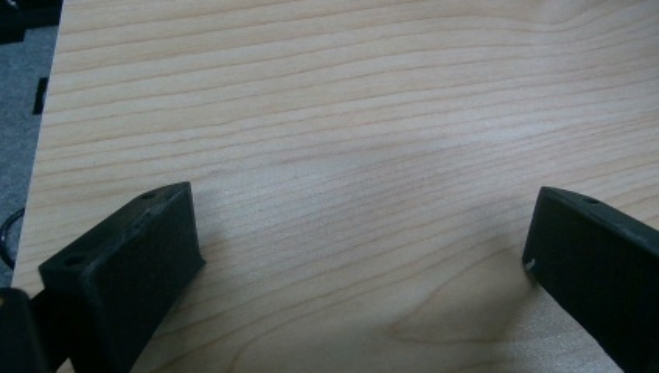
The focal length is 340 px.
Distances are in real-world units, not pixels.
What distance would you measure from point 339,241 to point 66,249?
0.064 meters

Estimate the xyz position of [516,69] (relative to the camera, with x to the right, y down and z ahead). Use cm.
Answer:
(7.2, -4.5, 12.8)

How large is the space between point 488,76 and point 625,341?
0.095 meters

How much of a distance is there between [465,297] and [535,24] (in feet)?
0.388

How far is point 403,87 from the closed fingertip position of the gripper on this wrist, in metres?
0.048

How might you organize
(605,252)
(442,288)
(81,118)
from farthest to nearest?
(81,118) > (442,288) > (605,252)

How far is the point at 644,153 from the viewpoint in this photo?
11.3cm

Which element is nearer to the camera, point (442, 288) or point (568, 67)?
point (442, 288)

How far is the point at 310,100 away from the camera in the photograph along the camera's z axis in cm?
12.1

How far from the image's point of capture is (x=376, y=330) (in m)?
0.089

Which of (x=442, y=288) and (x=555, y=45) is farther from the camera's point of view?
(x=555, y=45)

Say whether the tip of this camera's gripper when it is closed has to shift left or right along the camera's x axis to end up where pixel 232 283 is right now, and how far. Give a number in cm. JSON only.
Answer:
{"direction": "left", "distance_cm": 3.7}

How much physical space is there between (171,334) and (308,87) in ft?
0.293

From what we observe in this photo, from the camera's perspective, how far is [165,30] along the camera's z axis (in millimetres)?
134

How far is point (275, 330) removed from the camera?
0.292ft

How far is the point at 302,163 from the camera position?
11.0 cm

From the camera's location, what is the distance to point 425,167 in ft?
0.361

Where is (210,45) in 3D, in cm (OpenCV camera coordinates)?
(-4.6, -5.5, 13.1)

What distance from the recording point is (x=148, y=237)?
65mm

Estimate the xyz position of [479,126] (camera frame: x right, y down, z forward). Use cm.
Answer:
(5.2, -2.1, 11.7)

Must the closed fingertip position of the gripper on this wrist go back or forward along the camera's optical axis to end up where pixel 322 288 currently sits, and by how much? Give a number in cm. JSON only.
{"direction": "back", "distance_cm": 2.0}

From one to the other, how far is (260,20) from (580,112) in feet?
0.415

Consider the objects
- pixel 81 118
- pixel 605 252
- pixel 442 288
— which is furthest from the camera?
pixel 81 118

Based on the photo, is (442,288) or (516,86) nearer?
(442,288)

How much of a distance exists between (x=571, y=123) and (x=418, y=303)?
0.281 ft

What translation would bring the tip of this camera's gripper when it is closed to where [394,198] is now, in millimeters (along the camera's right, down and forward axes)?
(10, -4, -8)

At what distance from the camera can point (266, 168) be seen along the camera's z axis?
0.358 feet
